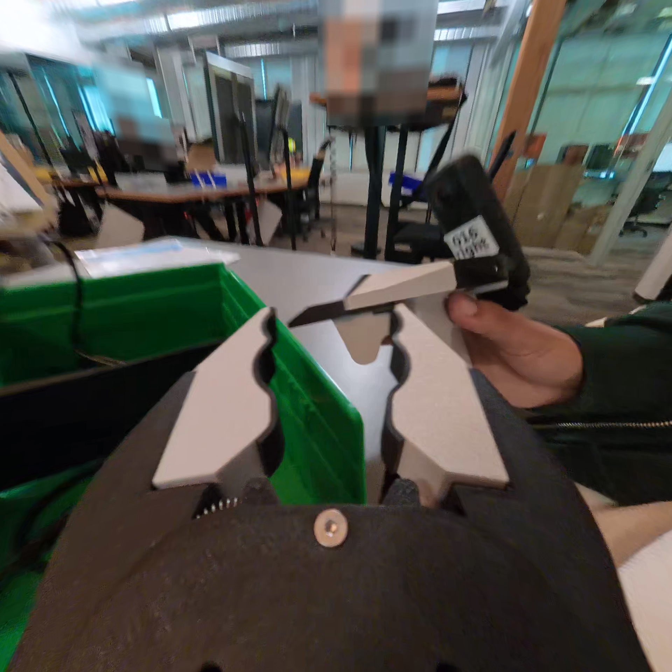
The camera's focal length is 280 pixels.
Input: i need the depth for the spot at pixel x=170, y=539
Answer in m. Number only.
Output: 0.05
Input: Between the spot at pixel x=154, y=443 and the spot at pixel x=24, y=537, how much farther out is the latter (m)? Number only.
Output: 0.10
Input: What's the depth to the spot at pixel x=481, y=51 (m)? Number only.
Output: 4.67
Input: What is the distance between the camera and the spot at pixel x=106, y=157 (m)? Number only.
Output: 2.39
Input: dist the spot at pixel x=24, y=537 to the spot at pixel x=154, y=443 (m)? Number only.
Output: 0.21
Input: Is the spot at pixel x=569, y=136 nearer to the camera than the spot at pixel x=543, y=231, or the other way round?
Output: spot at pixel x=543, y=231
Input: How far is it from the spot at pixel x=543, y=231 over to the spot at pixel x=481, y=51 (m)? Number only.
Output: 3.48
